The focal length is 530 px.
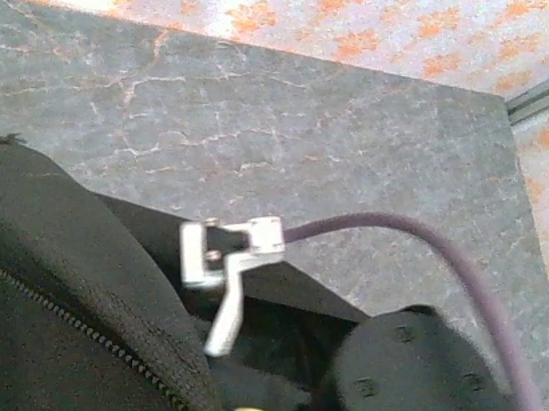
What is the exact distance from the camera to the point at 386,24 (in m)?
0.64

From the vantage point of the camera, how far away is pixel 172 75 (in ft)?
1.81

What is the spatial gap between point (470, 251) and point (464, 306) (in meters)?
0.08

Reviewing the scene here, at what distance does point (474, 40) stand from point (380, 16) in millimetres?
152

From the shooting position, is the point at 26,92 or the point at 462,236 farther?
the point at 462,236

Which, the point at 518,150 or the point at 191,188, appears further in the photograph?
the point at 518,150

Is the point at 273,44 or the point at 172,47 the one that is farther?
the point at 273,44

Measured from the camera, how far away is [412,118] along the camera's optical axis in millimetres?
728

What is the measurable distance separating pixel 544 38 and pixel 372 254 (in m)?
0.36

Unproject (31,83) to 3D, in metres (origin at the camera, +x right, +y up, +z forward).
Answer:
(-0.222, 0.112, 0.467)

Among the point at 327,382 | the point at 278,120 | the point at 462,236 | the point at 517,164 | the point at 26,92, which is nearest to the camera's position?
the point at 327,382

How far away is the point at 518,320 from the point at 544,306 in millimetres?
63

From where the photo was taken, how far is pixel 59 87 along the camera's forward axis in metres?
0.48

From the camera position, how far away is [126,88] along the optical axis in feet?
1.70

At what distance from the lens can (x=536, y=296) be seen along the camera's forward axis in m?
0.75

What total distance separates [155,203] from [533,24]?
1.665 feet

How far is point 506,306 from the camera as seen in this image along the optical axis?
2.333 feet

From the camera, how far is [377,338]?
186 millimetres

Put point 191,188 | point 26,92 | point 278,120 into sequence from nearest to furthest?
point 26,92
point 191,188
point 278,120

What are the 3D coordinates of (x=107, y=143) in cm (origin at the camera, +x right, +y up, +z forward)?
(-15.8, 5.9, 48.9)

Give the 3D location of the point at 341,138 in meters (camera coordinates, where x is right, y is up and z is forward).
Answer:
(0.078, 0.079, 0.649)

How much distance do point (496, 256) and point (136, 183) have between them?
0.49 meters

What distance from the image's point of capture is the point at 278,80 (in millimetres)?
626
